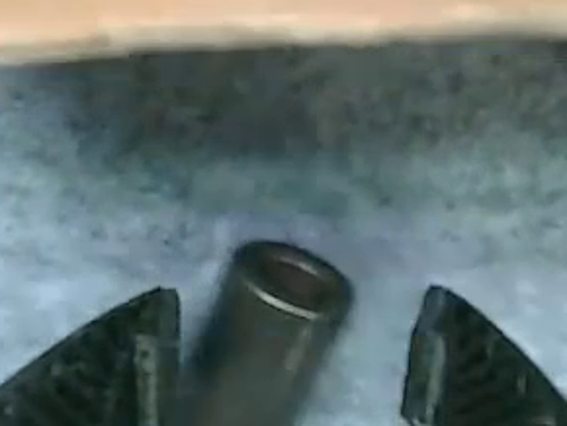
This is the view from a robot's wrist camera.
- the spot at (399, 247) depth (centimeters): 12.5
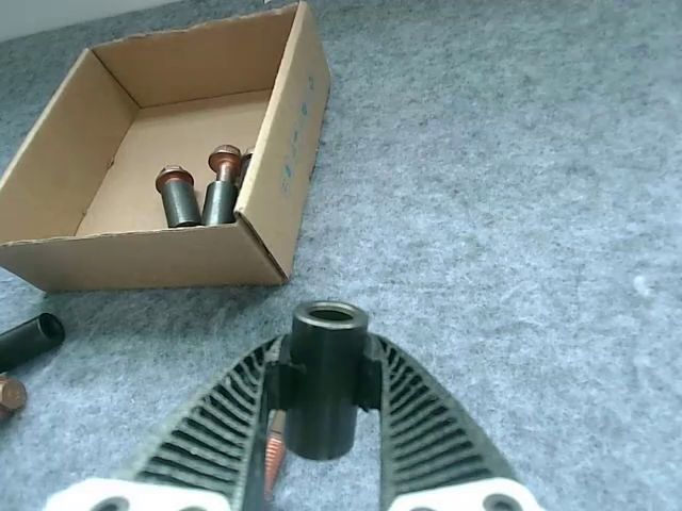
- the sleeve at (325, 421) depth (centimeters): 11.2
